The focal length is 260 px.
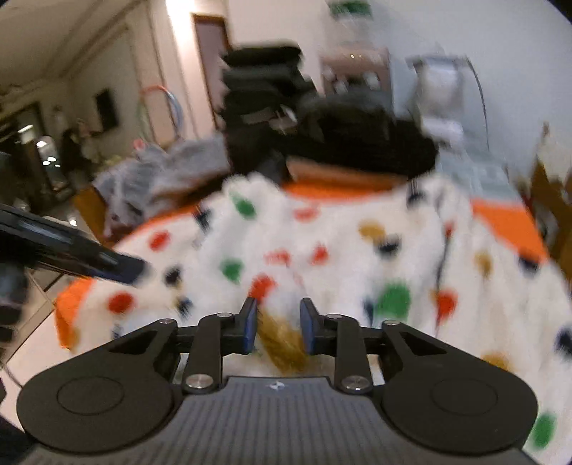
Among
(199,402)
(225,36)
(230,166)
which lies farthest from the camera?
(225,36)

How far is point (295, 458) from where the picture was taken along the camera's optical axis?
0.04 meters

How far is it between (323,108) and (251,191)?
0.20 meters

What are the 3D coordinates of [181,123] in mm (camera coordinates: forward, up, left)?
(2721, 1339, 1103)

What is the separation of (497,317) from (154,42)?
3.47 meters

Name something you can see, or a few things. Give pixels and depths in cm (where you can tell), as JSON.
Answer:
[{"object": "doorway", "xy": [211, 68], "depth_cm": 272.3}, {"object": "fleece", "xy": [358, 258], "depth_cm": 27.6}, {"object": "stacked dark clothes", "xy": [322, 143], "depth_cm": 49.4}, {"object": "orange cover", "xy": [508, 225]}]

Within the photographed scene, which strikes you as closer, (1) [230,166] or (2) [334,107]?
(2) [334,107]

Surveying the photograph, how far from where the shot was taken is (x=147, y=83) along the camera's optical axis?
2.58m

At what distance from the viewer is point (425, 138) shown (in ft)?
1.52

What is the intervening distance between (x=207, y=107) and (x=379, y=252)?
309.1 centimetres

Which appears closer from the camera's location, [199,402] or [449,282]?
[199,402]

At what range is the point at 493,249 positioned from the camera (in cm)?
23.3

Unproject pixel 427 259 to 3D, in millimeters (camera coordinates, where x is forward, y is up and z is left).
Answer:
(243, -20, -154)

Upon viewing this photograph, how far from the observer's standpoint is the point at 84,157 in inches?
138.93

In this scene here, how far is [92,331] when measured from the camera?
245 millimetres

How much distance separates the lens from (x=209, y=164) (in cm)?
51.6

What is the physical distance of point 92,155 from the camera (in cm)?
360.7

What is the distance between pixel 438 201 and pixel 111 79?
4.22m
